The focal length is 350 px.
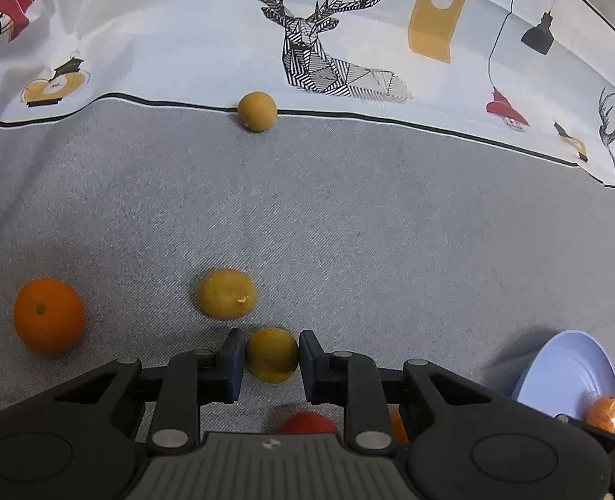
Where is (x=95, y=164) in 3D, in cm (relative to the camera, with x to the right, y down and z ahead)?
(-13.3, -5.5, 18.4)

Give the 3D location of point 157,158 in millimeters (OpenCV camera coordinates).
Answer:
(-95, -59, 200)

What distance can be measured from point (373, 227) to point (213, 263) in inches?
4.20

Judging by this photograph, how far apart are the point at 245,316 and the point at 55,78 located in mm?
265

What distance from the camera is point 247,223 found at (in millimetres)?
202

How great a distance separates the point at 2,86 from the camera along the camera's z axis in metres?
0.157

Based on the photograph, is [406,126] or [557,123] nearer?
[406,126]

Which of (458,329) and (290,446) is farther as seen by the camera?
(458,329)

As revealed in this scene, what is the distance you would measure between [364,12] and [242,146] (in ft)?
0.756

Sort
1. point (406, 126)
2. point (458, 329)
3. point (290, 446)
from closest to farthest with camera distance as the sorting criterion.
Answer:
point (290, 446) < point (458, 329) < point (406, 126)

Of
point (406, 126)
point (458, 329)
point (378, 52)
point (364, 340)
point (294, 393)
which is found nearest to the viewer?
point (294, 393)

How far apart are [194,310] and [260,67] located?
21.2cm

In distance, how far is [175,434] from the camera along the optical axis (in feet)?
0.194

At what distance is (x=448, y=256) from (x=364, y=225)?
6.9 cm

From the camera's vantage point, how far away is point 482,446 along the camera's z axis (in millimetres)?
54

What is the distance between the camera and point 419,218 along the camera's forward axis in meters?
0.241

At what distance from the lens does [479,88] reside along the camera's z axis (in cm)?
34.8

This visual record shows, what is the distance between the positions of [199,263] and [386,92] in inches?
9.19

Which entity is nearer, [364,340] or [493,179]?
[364,340]

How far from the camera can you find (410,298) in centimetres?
21.4

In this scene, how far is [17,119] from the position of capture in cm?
18.5

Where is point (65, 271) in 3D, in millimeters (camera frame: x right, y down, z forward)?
(-133, 12, 156)

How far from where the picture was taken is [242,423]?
15.6 cm
